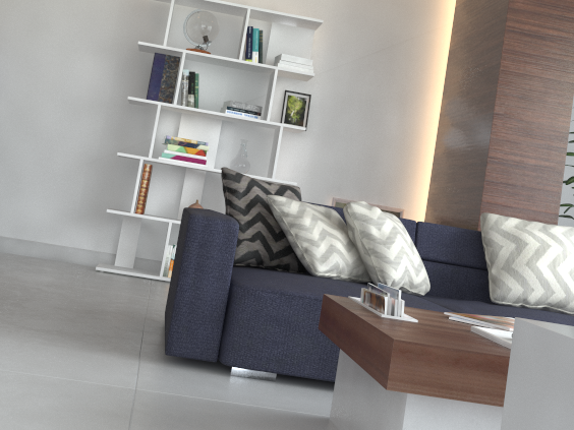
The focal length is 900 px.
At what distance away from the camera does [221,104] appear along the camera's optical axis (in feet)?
19.7

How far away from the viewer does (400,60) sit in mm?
6156

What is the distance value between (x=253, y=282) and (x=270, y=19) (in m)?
3.24

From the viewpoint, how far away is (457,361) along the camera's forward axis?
1.86 metres

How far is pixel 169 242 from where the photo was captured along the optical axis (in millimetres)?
5975

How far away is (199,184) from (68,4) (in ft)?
4.87

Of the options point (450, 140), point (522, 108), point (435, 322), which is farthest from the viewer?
point (450, 140)

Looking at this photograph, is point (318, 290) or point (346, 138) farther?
point (346, 138)

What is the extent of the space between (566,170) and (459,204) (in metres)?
1.22

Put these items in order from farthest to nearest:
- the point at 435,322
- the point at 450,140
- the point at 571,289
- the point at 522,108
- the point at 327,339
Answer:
the point at 450,140
the point at 522,108
the point at 571,289
the point at 327,339
the point at 435,322

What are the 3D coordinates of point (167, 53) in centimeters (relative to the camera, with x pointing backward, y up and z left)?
(-580, 105, 78)

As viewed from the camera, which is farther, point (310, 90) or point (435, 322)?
point (310, 90)

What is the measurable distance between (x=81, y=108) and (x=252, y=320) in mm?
3306

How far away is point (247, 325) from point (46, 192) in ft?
10.7

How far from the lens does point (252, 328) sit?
118 inches

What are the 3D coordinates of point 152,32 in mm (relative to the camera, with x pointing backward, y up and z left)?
(-5921, 1222, 905)

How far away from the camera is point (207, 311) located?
9.89 feet

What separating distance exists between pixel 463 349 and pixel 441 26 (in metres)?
4.66

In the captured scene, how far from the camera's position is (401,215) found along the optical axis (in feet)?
20.2

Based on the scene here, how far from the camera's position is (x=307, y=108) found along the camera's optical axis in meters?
6.05

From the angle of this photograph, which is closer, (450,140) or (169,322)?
(169,322)

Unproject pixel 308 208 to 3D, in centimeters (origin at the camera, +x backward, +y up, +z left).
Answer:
(-369, 3, -9)

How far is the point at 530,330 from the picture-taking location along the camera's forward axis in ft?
2.26
